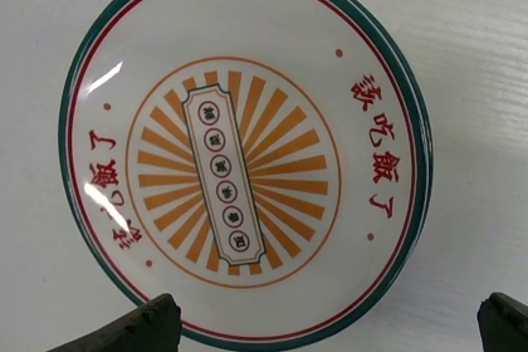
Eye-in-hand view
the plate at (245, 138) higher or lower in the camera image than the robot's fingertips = higher
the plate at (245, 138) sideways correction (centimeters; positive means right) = -3.8
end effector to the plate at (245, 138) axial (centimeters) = 10.1
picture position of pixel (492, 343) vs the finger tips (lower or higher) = lower
